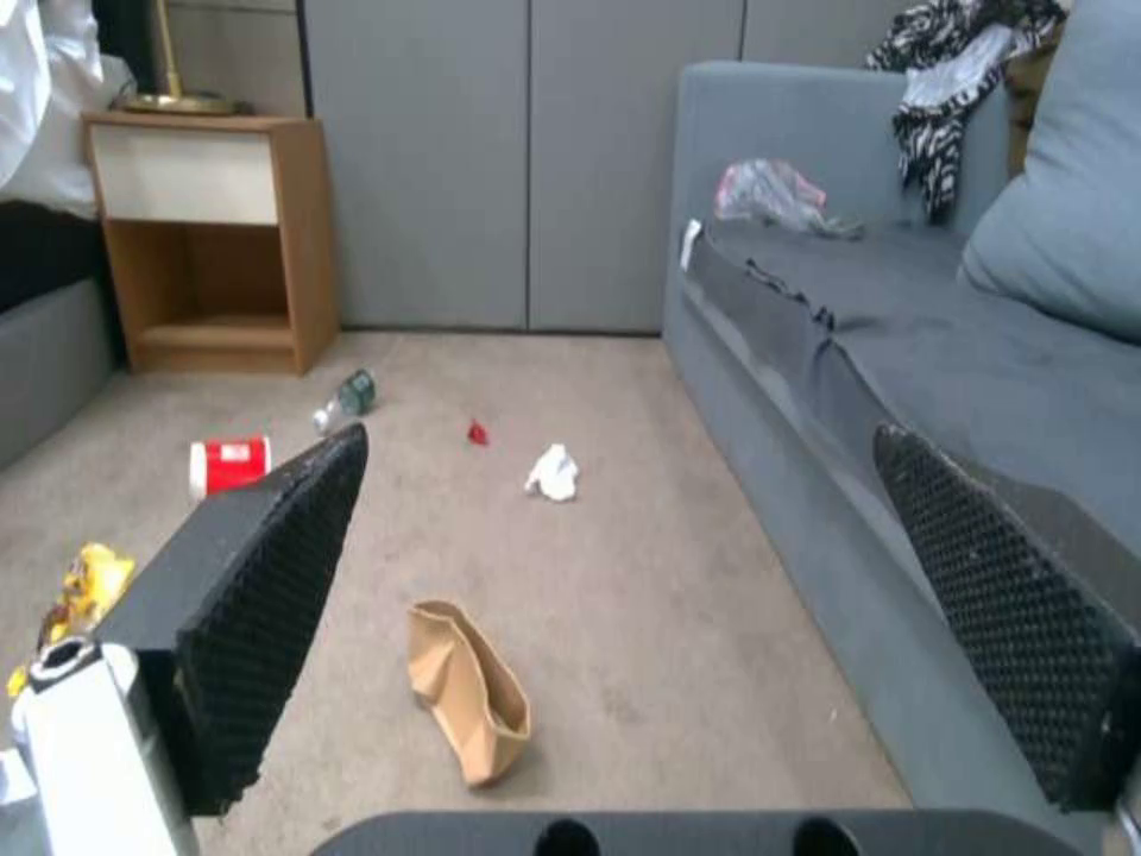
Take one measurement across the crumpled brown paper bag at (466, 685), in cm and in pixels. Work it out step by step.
Actual span ≈ 10.3 cm
Endpoints: (424, 710), (506, 663)
Span in pixels = sqrt((506 - 424)^2 + (710 - 663)^2) = 95 px
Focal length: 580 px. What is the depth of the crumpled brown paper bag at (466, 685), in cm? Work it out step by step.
Distance from the camera = focal length * actual span / span in pixels = 580 * 10.3 / 95 = 62.9 cm
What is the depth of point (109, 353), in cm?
121.1
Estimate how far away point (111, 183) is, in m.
1.154
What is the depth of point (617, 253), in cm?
157.4
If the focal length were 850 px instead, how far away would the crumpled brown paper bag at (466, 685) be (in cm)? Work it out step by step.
Distance from the camera = focal length * actual span / span in pixels = 850 * 10.3 / 95 = 92.2 cm
